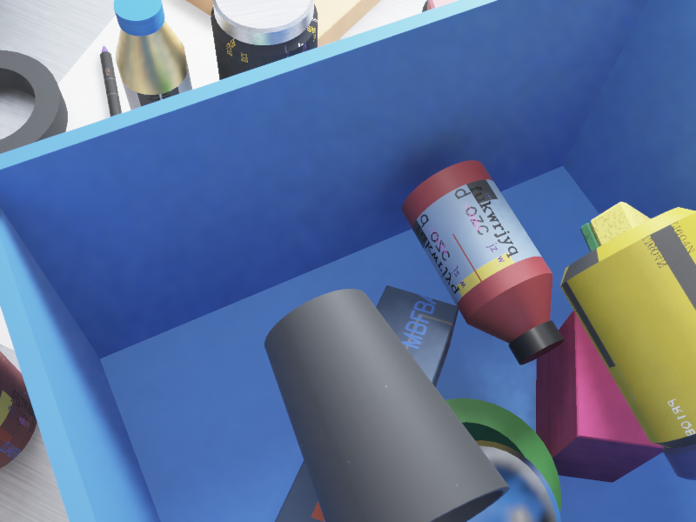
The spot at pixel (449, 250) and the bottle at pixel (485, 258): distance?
About 2.3 cm

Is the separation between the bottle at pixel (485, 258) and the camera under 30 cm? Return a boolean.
False

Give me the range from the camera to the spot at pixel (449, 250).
About 45.2 cm

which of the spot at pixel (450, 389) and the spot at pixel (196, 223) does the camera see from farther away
The spot at pixel (450, 389)

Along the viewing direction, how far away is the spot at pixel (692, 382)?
About 31.2 cm

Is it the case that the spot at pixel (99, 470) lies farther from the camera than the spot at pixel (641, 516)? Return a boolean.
False

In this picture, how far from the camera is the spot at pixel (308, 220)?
About 49.1 cm

